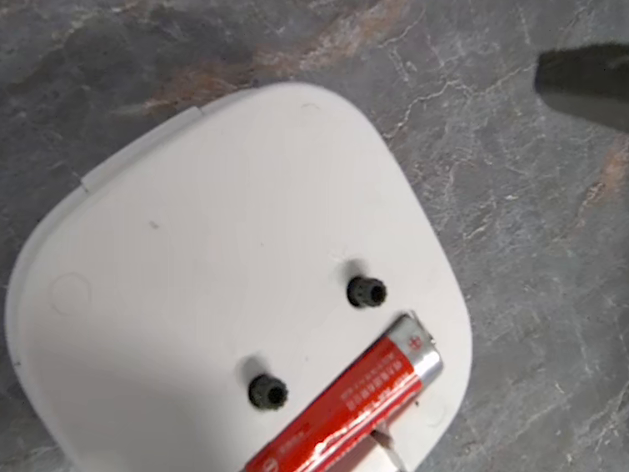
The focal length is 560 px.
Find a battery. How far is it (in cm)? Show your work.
Location: (393, 371)
Endpoints: (309, 403), (351, 447)
Apparent size = √((351 - 309)² + (447 - 403)²) = 61 px
Actual size ≈ 1.2 cm
Depth = focal length × actual size / apparent size = 560 × 1.2 / 61 = 11.0 cm
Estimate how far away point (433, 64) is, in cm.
18.1
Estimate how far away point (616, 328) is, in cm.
21.5
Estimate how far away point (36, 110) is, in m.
0.132
